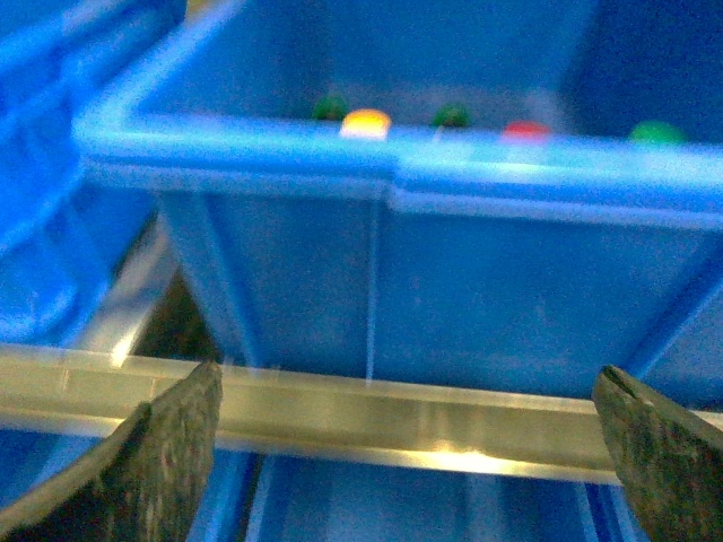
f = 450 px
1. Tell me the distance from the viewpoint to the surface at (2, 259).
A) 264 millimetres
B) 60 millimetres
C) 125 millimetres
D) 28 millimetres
A
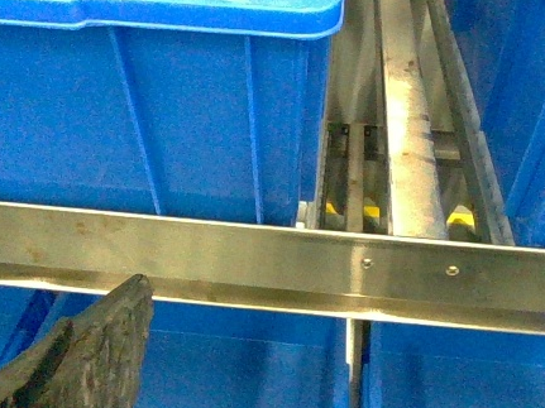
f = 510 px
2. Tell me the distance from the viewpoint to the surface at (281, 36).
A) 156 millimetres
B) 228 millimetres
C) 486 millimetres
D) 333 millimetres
B
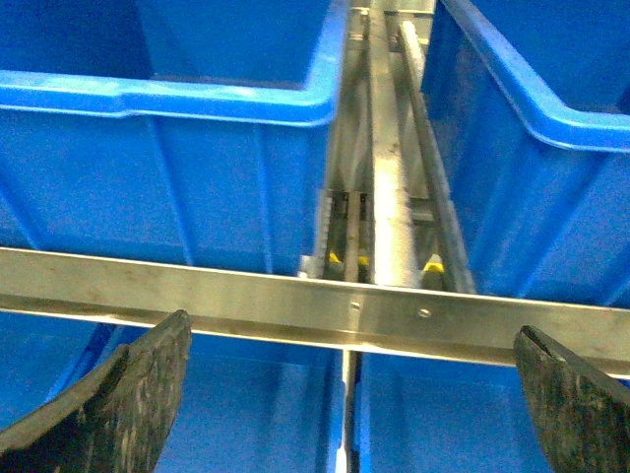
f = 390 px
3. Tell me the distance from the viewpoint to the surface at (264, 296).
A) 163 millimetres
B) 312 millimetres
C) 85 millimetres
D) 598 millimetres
B
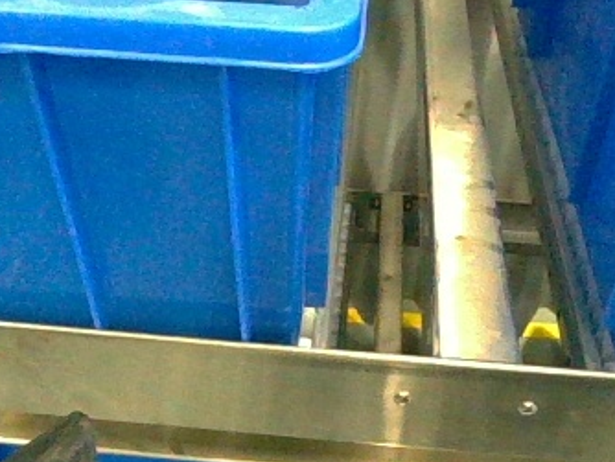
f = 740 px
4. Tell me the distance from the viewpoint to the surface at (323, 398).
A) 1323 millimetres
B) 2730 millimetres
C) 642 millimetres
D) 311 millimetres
D
